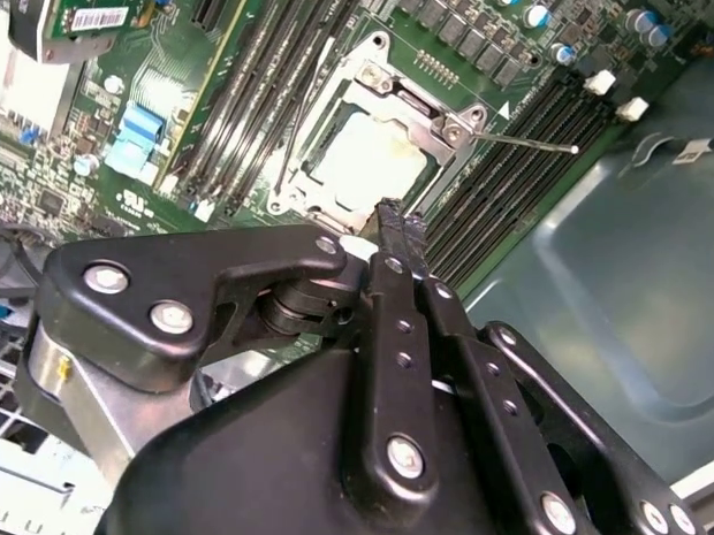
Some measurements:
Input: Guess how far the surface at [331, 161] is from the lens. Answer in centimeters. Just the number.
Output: 21.8
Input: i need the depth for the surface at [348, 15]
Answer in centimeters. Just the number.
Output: 19.2
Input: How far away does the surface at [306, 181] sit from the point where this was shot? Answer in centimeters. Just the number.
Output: 22.5
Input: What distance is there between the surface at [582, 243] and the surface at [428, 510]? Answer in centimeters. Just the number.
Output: 18.0
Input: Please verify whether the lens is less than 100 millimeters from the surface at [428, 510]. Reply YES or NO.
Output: YES
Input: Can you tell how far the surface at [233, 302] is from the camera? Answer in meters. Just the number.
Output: 0.092
